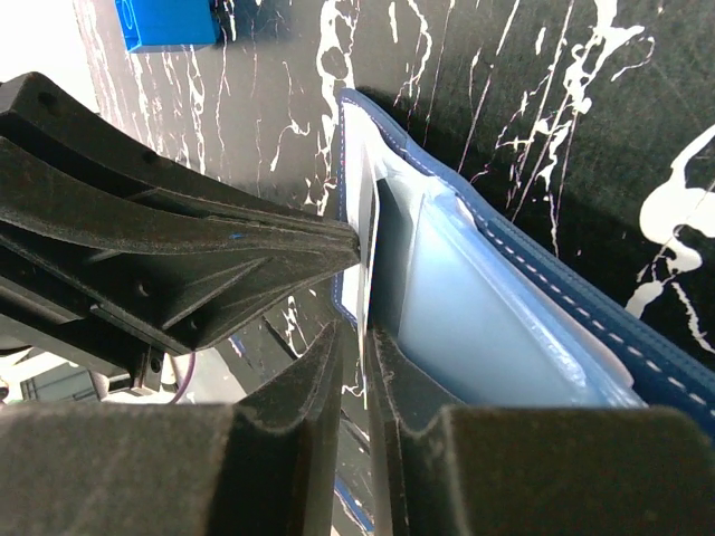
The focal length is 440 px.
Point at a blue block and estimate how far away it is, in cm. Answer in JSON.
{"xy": [154, 25], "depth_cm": 21.0}
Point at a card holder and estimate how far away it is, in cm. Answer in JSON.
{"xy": [485, 309], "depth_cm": 11.5}
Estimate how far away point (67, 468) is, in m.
0.03
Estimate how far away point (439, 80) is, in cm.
12.9
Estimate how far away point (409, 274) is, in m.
0.14
